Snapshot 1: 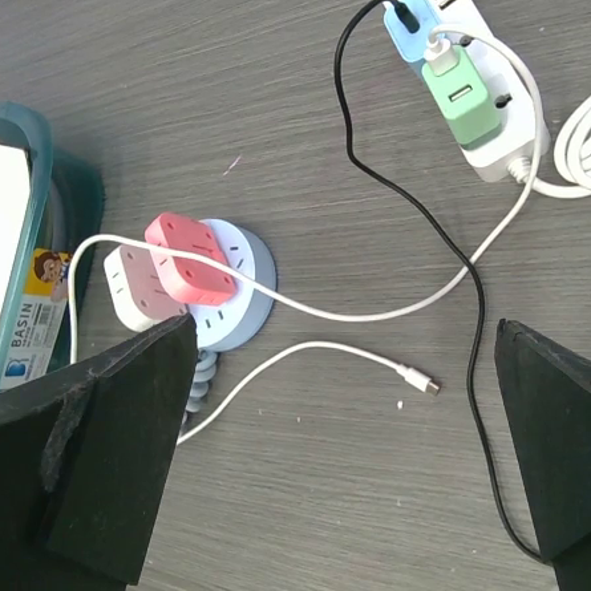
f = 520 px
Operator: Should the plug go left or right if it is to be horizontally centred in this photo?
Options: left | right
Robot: left
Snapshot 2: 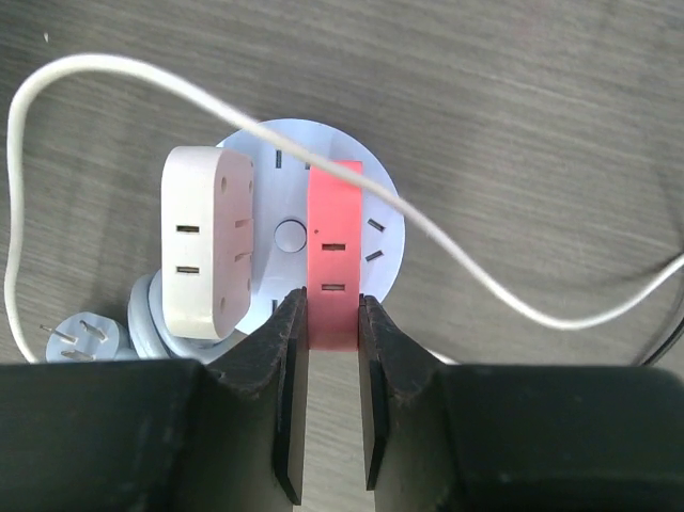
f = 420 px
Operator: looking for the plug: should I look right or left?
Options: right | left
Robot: left
